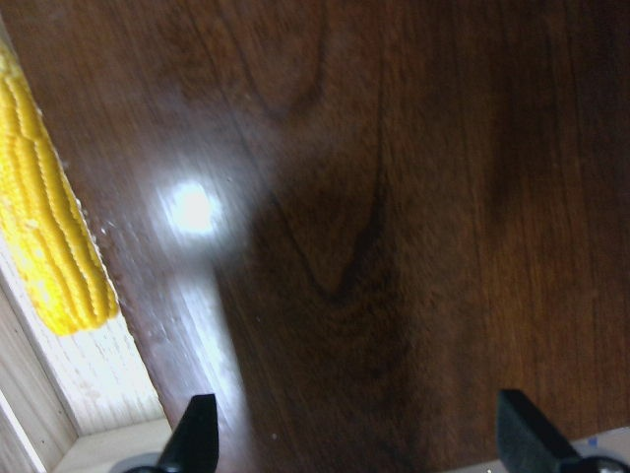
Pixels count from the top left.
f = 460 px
What's the spacing between the jaw tips and the corn at pixel (53,250)? Tell me briefly.
Answer: The gap from the gripper tips to the corn at pixel (53,250) is around 20.1 cm.
